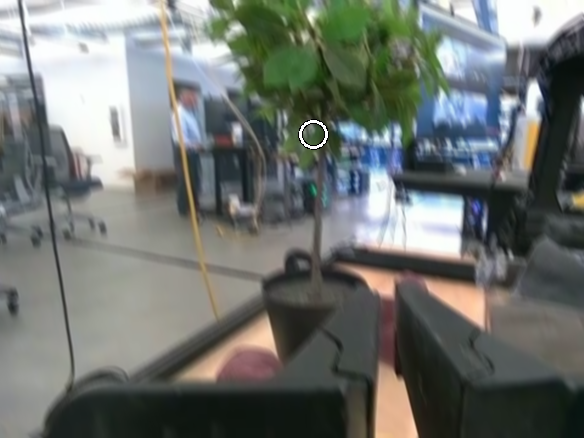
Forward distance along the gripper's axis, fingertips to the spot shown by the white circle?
Estimated 12.7 inches.
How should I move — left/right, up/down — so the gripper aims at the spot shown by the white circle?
Shift it 1.8 inches to the left and 0.1 inches up.
